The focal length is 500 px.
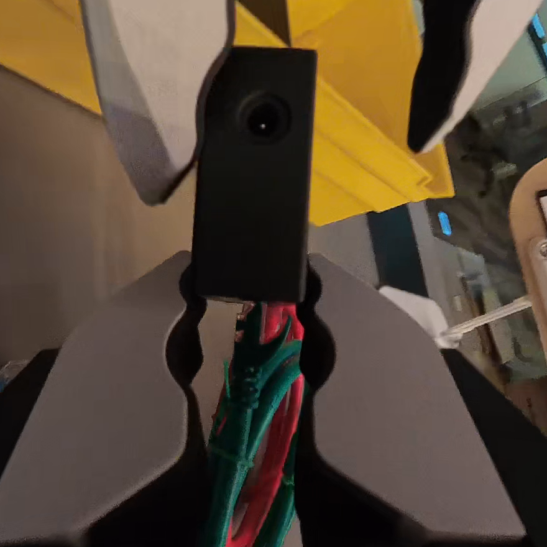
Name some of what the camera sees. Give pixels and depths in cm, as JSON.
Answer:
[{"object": "black ethernet switch", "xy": [253, 168], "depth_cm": 10.2}]

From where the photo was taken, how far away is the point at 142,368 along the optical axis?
0.289 feet

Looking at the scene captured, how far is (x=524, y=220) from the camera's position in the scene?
0.37 meters

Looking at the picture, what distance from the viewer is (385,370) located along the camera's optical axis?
0.09 m

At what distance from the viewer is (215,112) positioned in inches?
4.04

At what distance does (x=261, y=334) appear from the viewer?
120 mm

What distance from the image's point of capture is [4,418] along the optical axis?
7.8 centimetres

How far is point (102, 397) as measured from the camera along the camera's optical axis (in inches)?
3.23

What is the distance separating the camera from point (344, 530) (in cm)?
7.1

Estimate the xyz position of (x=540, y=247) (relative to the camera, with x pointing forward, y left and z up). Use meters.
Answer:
(0.349, -0.180, 0.016)

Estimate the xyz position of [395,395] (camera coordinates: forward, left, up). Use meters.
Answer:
(0.084, -0.020, -0.021)
